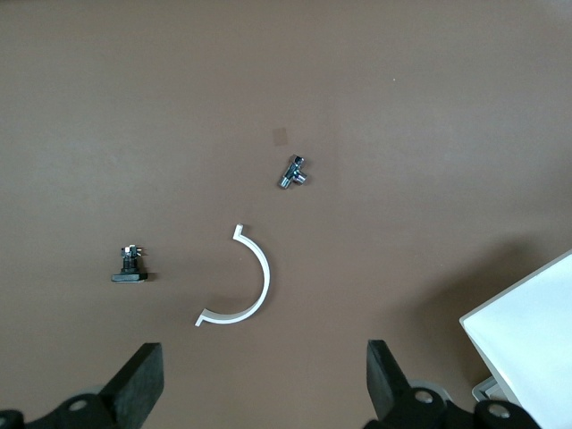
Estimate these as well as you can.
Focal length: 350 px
depth to the point at (338, 415) - 625mm
the point at (269, 148) camera range - 586mm
camera-to-point at (41, 135) distance - 592mm
distance camera to the point at (360, 100) - 576mm
sensor-to-point at (382, 389) distance - 125mm
camera-to-point at (281, 38) distance - 569mm
depth to the point at (71, 342) - 623mm
